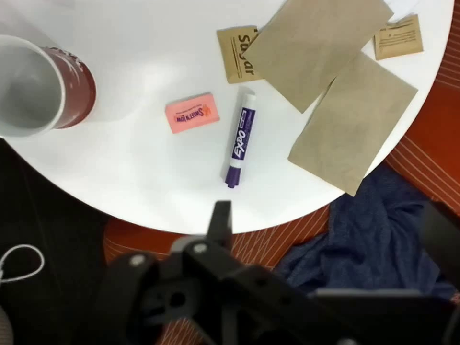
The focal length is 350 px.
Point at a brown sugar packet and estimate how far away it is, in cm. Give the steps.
Position in the image: (236, 37)
Edge pixels: (236, 27), (245, 81)
Size in pixels = sqrt((245 - 236)^2 + (81 - 27)^2) = 55 px
Actual size ≈ 6.3 cm
Distance = focal length * actual size / size in pixels = 350 * 6.3 / 55 = 40.1 cm
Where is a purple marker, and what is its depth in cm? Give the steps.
Position in the image: (247, 114)
Edge pixels: (231, 188), (251, 94)
Size in pixels = sqrt((251 - 231)^2 + (188 - 94)^2) = 96 px
Actual size ≈ 12.1 cm
Distance = focal length * actual size / size in pixels = 350 * 12.1 / 96 = 44.1 cm
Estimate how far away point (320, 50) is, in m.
0.439
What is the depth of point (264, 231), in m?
0.763
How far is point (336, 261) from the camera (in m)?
0.760
